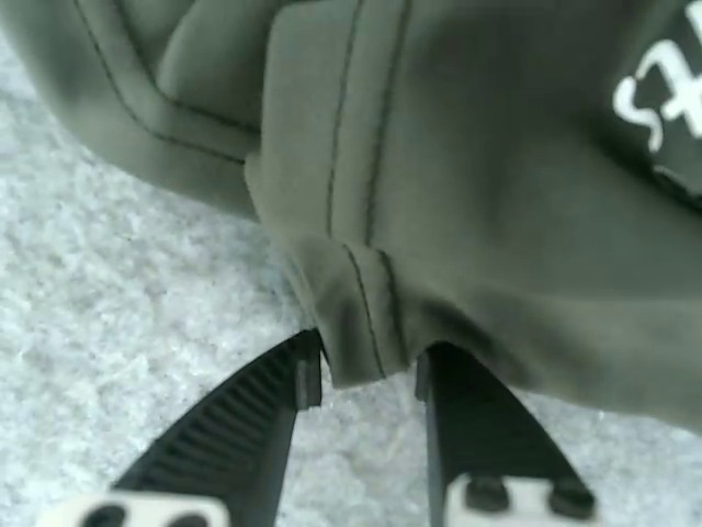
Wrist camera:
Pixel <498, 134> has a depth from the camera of 7.9 cm.
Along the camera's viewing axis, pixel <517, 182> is 8.1 cm out.
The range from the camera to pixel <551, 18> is 7.5 cm.
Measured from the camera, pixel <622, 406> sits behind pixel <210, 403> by 2.0 cm.
